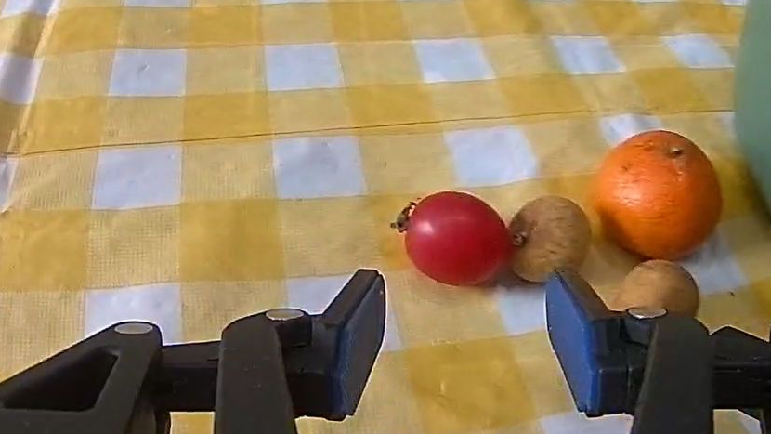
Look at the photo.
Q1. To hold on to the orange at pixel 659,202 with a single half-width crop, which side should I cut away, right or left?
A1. Left.

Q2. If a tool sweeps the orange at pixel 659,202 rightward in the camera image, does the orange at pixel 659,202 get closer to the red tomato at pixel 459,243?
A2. No.

